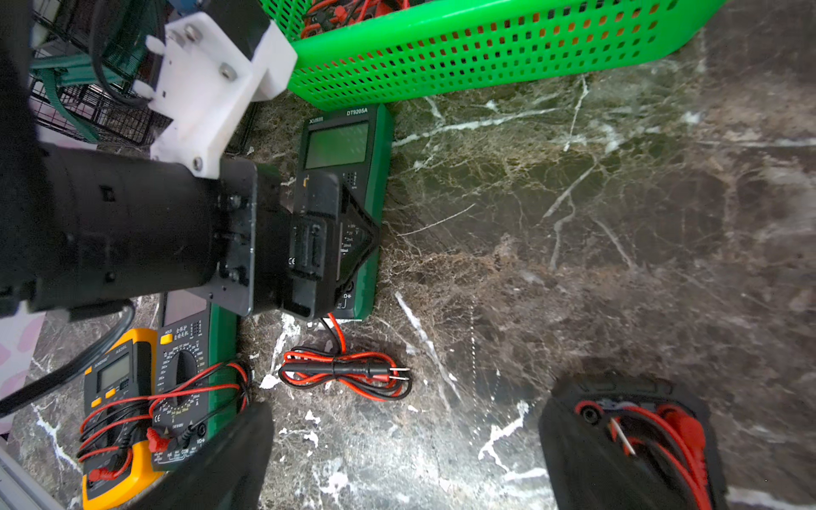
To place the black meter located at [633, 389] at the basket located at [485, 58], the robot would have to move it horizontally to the left in the image.
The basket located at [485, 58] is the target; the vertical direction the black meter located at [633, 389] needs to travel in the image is up.
